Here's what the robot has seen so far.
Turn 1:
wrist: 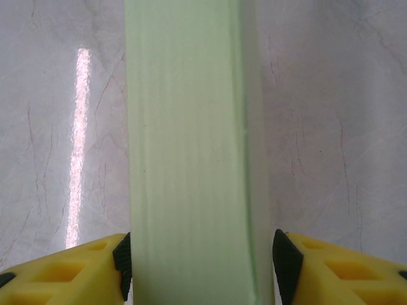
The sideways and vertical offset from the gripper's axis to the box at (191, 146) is 0.2in left and 1.7in up.
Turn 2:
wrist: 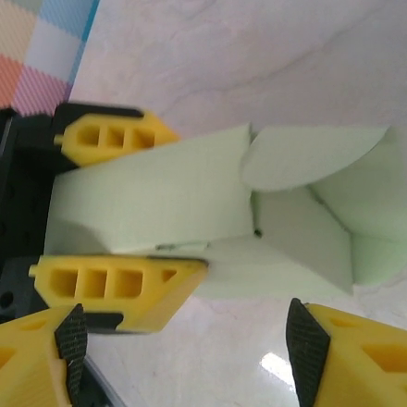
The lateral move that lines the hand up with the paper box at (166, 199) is 0.3in left.
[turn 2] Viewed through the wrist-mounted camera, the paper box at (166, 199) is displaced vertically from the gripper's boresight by 0.4in up.
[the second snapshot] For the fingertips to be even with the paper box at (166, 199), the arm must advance 1.9in.
